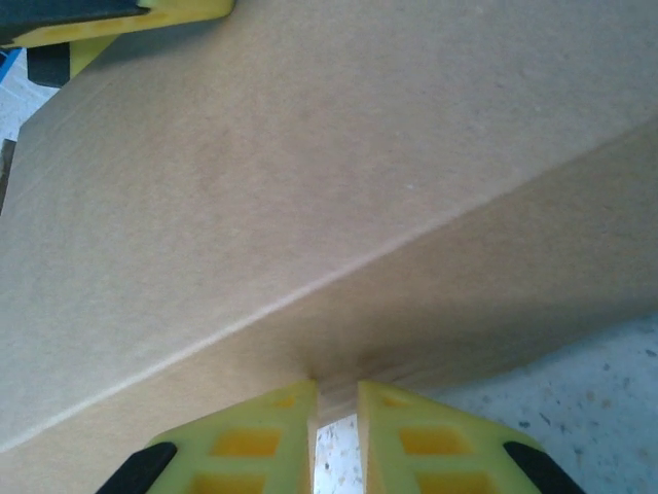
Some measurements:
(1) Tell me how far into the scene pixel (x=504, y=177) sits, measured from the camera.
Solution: Approx. 6.0 centimetres
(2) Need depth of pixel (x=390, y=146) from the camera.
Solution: Approx. 7.3 centimetres
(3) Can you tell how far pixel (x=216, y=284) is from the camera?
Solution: Approx. 8.3 centimetres
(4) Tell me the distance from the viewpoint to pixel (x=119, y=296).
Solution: Approx. 9.7 centimetres
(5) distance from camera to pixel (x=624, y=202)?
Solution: Approx. 6.2 centimetres
